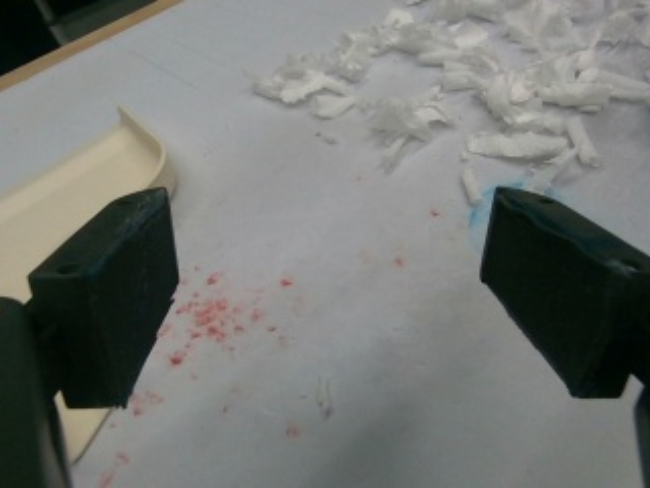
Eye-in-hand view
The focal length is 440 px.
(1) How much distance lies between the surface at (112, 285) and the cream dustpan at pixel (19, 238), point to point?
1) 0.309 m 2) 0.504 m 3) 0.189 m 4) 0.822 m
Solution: 3) 0.189 m
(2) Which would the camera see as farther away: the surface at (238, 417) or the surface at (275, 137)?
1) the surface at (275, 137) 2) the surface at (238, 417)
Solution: 1) the surface at (275, 137)
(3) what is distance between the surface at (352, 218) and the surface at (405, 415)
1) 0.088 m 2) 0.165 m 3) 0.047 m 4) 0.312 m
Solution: 1) 0.088 m
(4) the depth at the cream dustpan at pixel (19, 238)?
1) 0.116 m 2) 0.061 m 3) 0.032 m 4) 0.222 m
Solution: 4) 0.222 m
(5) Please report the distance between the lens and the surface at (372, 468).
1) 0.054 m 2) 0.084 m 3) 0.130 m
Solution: 3) 0.130 m
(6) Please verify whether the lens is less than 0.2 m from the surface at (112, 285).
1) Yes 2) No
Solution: 1) Yes
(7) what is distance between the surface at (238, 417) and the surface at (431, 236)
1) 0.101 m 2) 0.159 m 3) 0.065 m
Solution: 1) 0.101 m
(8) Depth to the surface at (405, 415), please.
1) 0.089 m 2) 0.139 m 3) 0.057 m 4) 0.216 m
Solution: 2) 0.139 m
